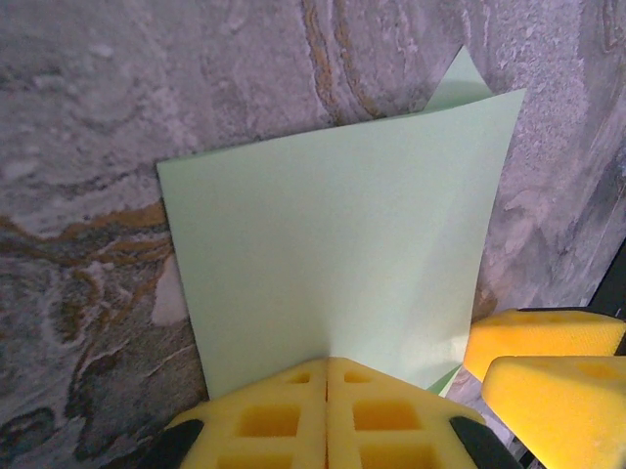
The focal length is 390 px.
farther target (the spot at (565, 366), the paper plane at (342, 225)) = spot at (565, 366)
depth offset the spot at (449, 332) relative to the marble table at (89, 147) (centimetres) = 9.1
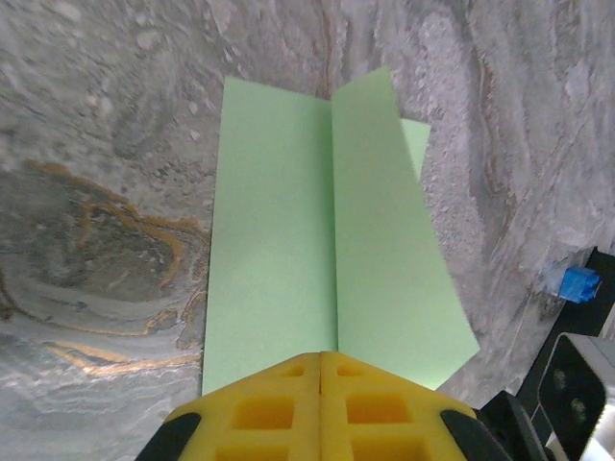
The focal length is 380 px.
farther target (the spot at (540, 265), the paper at (288, 250)) = spot at (540, 265)
